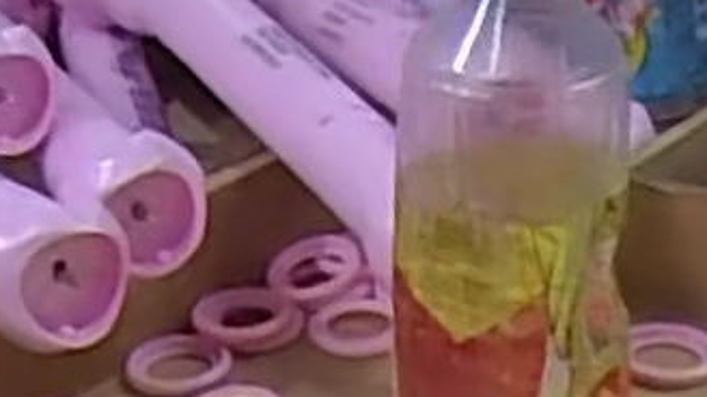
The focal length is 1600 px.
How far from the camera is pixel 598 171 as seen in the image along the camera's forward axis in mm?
514

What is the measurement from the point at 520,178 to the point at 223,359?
13.4 cm

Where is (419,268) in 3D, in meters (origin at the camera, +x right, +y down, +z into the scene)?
(0.019, 0.020, 0.465)

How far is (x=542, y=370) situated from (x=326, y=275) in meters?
0.171

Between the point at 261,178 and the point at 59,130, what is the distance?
8.0 centimetres

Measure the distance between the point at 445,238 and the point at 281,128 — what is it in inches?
6.09

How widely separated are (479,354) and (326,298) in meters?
0.146

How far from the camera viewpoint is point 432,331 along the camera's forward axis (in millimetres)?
472

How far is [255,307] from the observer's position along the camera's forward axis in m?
0.598

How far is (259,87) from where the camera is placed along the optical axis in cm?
61.0

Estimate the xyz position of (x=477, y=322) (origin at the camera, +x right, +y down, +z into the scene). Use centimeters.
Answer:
(3.6, 3.6, 46.1)

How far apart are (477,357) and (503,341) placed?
0.033 ft

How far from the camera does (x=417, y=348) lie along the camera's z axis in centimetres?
47.7

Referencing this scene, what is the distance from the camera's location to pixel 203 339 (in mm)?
579

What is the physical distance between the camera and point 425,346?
47.5cm

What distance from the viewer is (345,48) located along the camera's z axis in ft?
2.129

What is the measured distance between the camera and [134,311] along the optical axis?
61.5 centimetres

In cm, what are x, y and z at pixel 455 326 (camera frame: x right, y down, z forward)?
(3.0, 3.7, 46.6)
